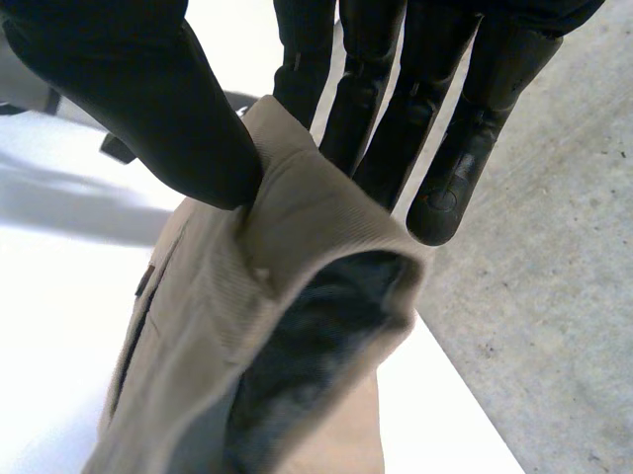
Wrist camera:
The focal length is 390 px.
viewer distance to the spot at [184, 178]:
8.4 cm
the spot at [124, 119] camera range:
7.0 cm
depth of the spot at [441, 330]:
74.5 cm
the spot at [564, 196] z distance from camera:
62.8 cm
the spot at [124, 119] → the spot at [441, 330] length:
75.9 cm
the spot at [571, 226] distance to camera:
62.0 cm
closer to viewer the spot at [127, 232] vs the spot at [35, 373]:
the spot at [35, 373]
